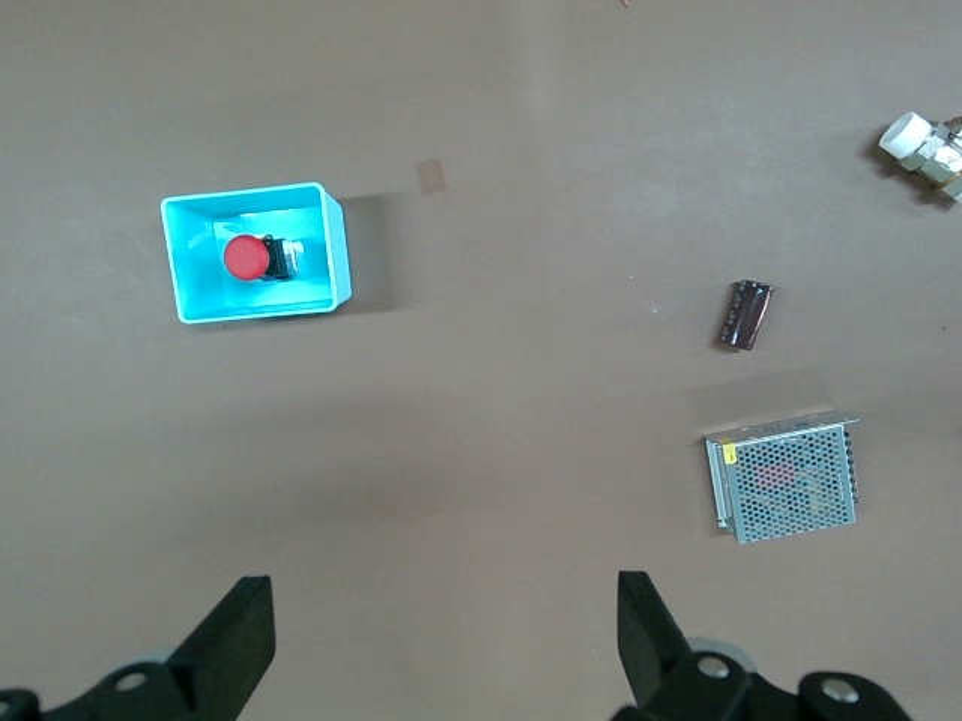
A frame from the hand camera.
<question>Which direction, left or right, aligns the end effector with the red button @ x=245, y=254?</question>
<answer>Hmm, left.</answer>
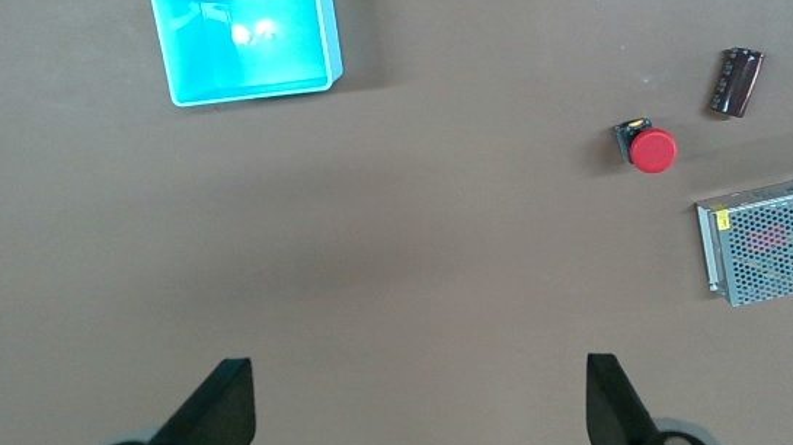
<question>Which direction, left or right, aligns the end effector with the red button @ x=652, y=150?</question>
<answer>Hmm, right.</answer>
